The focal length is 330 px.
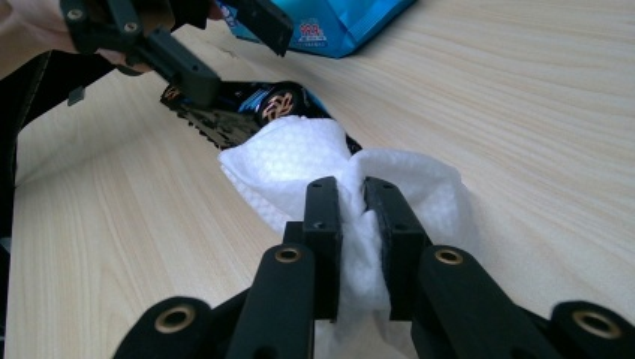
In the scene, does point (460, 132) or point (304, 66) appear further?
point (304, 66)

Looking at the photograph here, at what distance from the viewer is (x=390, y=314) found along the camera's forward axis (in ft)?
0.25

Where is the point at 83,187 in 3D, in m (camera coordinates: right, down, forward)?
(-0.209, 0.007, 0.288)

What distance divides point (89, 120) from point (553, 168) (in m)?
0.45

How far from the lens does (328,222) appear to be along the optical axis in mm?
76

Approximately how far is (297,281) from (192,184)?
20.3cm

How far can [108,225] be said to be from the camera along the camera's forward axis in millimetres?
244

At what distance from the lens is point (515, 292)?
13.1 centimetres

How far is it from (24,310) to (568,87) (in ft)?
1.21

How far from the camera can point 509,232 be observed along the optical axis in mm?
147

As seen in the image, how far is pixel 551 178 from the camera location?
15.6cm

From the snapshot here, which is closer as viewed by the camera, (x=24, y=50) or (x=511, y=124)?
(x=511, y=124)

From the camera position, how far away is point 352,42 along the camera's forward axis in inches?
10.50

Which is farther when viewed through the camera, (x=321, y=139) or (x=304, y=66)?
(x=304, y=66)

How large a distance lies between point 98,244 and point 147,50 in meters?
0.15

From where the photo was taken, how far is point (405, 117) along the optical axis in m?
0.21

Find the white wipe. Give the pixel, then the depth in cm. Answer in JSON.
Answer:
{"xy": [300, 160], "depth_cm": 11.5}

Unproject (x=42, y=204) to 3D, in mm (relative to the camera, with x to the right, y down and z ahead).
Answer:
(-249, 23, 293)
